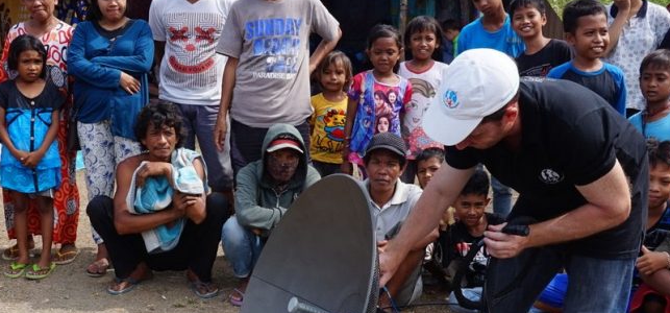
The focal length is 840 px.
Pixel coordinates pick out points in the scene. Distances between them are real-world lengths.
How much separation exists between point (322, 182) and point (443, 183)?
541mm

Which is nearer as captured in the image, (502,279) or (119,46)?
(502,279)

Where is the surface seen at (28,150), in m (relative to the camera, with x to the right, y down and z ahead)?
(-1.91, -0.04, 5.13)

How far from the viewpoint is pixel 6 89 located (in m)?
5.10

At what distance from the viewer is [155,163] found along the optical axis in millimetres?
4901

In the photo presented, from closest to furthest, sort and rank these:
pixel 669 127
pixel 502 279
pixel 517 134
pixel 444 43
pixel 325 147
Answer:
1. pixel 517 134
2. pixel 502 279
3. pixel 669 127
4. pixel 325 147
5. pixel 444 43

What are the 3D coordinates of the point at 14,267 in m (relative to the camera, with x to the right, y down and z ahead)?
(-2.06, 0.71, 5.27)

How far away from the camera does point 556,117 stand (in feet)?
8.53

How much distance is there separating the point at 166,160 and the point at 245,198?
559 mm

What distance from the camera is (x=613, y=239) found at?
9.42ft

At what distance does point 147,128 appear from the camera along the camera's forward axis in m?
4.84

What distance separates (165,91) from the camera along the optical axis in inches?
206

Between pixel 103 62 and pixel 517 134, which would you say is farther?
pixel 103 62

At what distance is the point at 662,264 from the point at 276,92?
225 cm

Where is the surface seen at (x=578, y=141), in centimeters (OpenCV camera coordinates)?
(73, -5, 259)

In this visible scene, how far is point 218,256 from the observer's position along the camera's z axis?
5820 mm

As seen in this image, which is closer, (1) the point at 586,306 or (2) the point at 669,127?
(1) the point at 586,306

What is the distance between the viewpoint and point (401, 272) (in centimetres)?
466

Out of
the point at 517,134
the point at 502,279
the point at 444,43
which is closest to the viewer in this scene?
the point at 517,134

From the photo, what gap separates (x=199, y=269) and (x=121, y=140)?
3.15 feet

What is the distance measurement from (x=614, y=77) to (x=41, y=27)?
3.48 m

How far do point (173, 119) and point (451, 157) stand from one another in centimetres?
240

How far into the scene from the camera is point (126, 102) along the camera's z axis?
5093 mm
